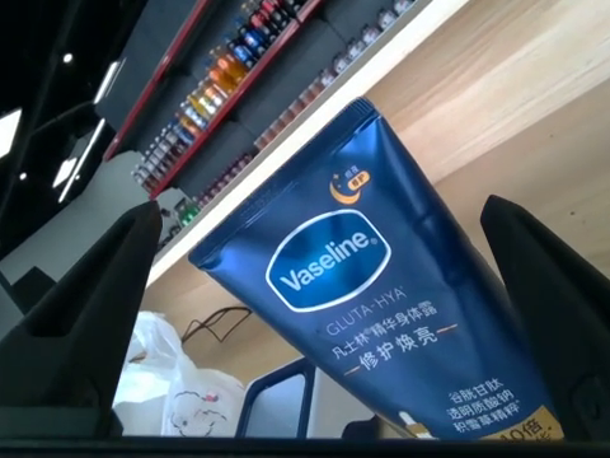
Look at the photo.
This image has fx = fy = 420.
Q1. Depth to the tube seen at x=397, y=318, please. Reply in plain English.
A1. Looking through the camera, the tube seen at x=397, y=318 is about 0.145m away.

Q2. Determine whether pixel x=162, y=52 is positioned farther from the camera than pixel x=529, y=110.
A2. yes

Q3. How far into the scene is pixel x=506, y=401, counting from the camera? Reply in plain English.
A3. The distance between the lens and pixel x=506, y=401 is 0.140m.

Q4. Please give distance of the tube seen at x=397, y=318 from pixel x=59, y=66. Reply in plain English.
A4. A straight line from the tube seen at x=397, y=318 to pixel x=59, y=66 would be 5.270m long.

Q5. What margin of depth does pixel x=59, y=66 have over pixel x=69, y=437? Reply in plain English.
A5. Pixel x=59, y=66 sits deeper in the scene than pixel x=69, y=437, by 4.289m.

